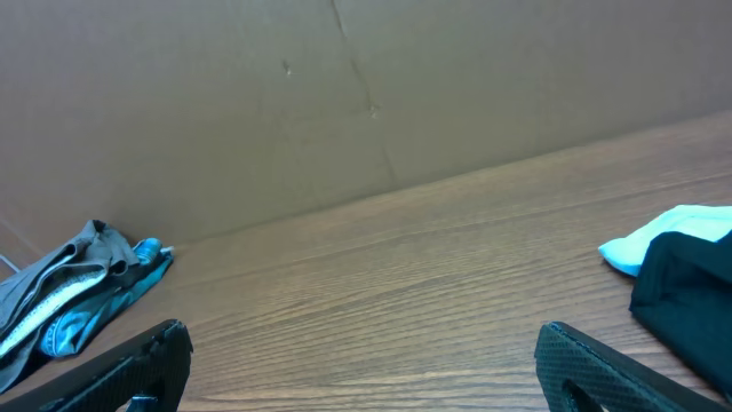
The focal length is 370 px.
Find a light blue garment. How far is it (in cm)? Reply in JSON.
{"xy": [72, 330], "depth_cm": 51.4}
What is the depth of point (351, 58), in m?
0.56
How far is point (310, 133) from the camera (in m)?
0.63
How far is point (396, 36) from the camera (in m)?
0.54
